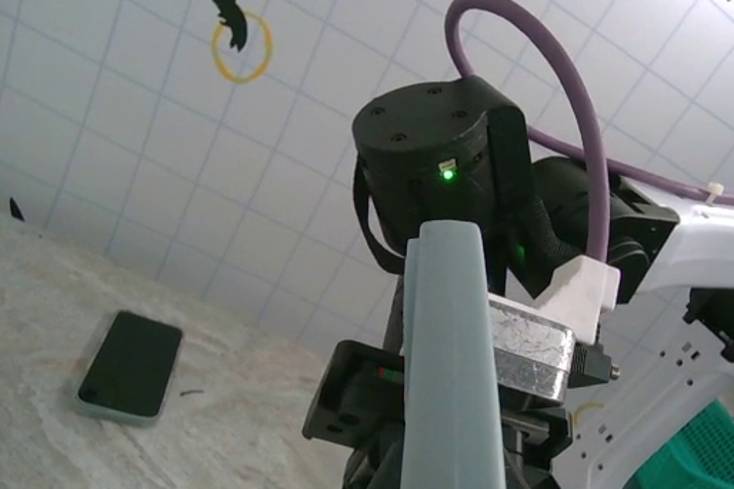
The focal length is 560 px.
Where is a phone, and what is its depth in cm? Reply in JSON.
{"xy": [123, 386], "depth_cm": 52.0}
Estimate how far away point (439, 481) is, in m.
0.067
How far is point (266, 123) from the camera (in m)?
0.686
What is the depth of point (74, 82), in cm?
65.1
